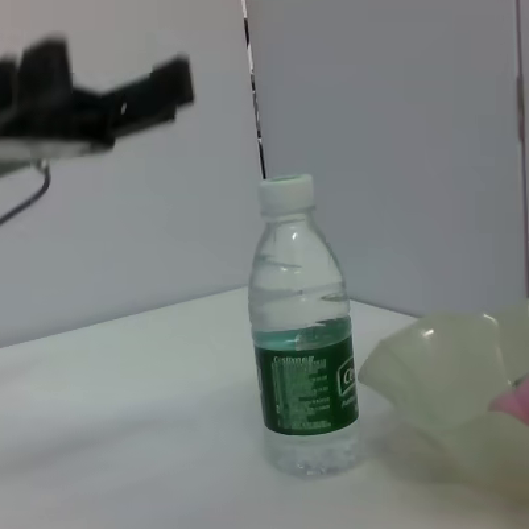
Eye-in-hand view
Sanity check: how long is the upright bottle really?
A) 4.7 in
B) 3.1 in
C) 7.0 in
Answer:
C
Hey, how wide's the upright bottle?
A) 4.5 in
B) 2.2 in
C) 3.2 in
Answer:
B
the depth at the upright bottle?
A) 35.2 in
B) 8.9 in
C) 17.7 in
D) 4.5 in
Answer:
C
